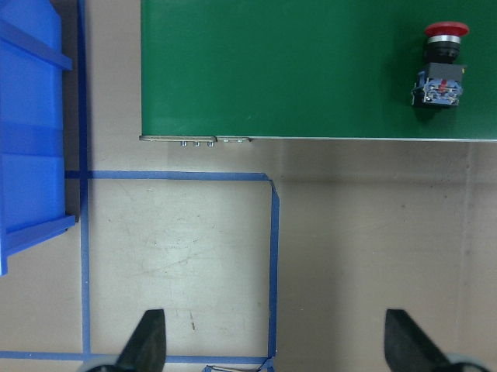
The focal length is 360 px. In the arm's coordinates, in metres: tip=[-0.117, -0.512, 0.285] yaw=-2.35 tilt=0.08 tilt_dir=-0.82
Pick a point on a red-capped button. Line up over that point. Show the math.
Red-capped button: at (456, 29)
Going straight down, the gripper lands at: (261, 226)
Gap right in the picture ≈ 0.188 m
Gap up in the picture ≈ 0.201 m
Picture right, in the arm's axes = (cos(yaw), sin(yaw)) = (cos(-2.35), sin(-2.35)) = (-0.703, -0.711)
Picture up, in the arm's axes = (-sin(yaw), cos(yaw)) = (0.711, -0.703)
Move = gap right · picture right + gap up · picture up = 0.188 · (-0.703, -0.711) + 0.201 · (0.711, -0.703) = (0.011, -0.275) m
Target = tip + move = (-0.117, -0.512) + (0.011, -0.275) = (-0.106, -0.787) m
Distance to move = √(0.011² + (-0.275)²) = 0.275 m
Already lined up (within 0.02 m)? 0.275 ≥ 0.02, so no
